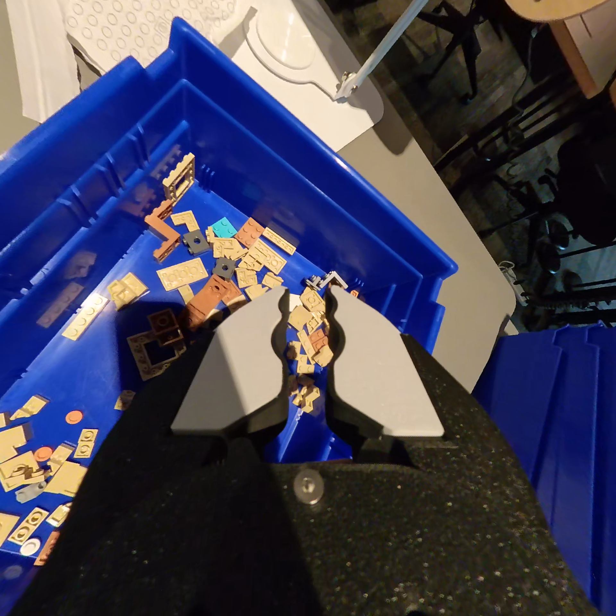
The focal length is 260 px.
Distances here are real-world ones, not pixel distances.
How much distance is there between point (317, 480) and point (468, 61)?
2.430 meters

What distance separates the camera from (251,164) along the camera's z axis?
6.96 inches

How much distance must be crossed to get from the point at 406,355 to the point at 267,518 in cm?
6.0

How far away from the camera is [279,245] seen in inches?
9.14

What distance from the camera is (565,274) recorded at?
2.022m

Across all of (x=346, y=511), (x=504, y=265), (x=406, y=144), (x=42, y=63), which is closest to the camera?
(x=346, y=511)

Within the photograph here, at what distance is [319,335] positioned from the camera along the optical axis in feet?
0.773

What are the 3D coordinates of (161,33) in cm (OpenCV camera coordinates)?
(-10.7, -20.1, 18.9)

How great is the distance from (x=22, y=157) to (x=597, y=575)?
389 mm

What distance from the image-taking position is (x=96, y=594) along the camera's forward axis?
3.8 cm

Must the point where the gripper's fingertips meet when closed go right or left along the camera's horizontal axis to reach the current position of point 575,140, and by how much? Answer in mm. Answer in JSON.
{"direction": "right", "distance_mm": 1394}

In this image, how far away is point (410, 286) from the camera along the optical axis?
206 mm

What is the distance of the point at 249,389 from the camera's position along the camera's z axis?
0.073m

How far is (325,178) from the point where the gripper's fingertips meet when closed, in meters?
0.076

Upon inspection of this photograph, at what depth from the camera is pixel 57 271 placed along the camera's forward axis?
136 millimetres

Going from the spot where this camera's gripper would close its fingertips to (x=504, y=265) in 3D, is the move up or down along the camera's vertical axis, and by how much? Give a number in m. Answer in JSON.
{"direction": "up", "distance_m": 0.269}

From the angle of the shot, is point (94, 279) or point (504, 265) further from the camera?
point (504, 265)

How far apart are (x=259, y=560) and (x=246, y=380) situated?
4.1 cm

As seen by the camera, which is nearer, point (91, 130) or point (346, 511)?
point (346, 511)

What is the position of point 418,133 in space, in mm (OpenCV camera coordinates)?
(656, -1032, 1529)

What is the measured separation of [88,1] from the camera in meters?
0.175

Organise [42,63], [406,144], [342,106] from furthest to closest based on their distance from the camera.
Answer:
1. [406,144]
2. [342,106]
3. [42,63]

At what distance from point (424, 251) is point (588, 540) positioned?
0.241m

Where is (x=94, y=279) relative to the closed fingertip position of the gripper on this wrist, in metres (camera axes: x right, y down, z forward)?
(-0.141, -0.009, 0.026)

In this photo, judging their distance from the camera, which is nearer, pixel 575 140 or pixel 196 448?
pixel 196 448

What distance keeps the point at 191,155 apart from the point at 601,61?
154.2 centimetres

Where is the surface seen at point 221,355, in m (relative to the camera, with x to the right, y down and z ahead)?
(-0.028, 0.015, 0.084)
